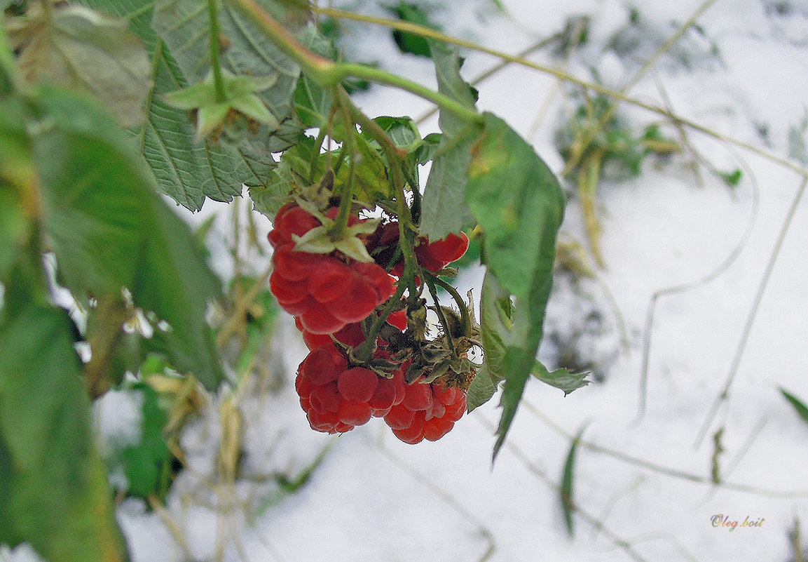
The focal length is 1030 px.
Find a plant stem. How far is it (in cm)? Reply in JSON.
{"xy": [352, 164], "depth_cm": 14.8}
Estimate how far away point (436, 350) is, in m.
0.175
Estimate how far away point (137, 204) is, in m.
0.114
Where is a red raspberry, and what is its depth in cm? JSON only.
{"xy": [321, 278], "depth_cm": 15.9}
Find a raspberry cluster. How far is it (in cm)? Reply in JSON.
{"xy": [343, 330], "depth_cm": 18.3}
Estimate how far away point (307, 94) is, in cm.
18.5
